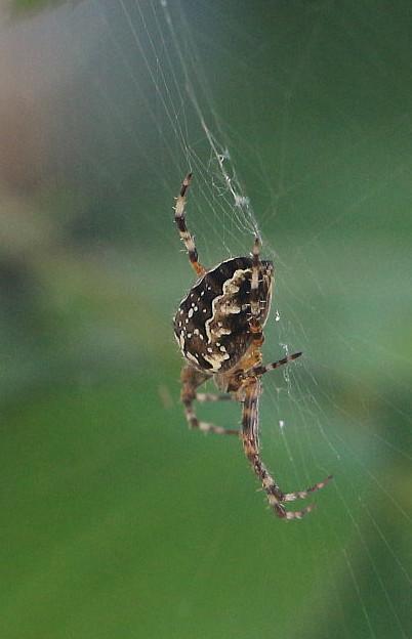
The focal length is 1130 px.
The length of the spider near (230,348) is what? 0.032 m
